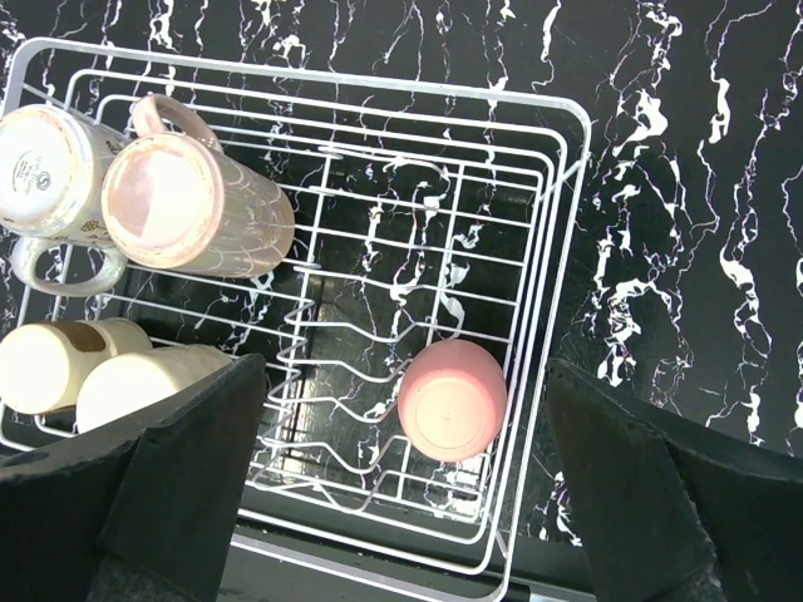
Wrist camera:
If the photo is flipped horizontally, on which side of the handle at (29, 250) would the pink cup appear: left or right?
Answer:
Left.
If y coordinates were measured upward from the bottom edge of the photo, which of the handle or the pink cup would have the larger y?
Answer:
The handle.
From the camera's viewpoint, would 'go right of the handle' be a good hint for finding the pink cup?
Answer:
Yes.
